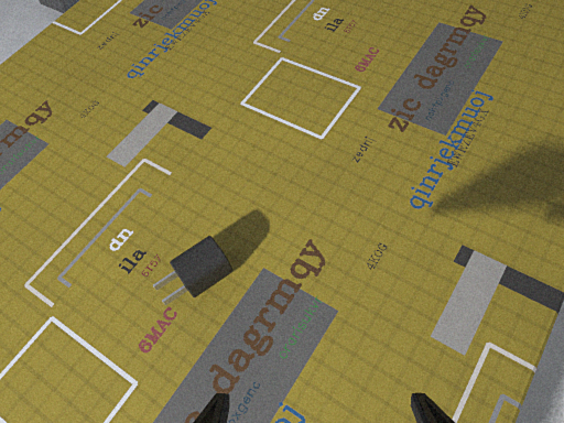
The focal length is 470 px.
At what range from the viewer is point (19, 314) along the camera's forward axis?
319 mm

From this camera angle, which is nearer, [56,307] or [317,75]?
[56,307]

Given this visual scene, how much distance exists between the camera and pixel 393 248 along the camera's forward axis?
315mm

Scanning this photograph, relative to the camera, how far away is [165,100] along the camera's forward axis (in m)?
0.409

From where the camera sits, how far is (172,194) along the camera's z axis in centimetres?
35.7

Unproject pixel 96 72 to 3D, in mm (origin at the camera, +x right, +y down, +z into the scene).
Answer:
(-172, -129, 438)

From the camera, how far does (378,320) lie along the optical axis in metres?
0.291

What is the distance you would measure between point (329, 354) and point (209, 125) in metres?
0.209

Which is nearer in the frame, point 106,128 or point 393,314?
point 393,314

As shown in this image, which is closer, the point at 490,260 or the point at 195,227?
the point at 490,260

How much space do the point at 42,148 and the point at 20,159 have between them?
0.019m

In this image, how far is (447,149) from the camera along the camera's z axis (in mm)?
352

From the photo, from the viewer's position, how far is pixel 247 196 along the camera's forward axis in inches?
13.73

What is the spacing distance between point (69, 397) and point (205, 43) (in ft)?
1.040

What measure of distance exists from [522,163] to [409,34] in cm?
15.9

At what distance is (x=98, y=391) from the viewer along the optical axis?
0.941 feet

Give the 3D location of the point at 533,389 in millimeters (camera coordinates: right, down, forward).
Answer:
(450, 318, 845)

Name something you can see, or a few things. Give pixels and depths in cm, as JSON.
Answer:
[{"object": "plug", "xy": [197, 269], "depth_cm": 29.2}]
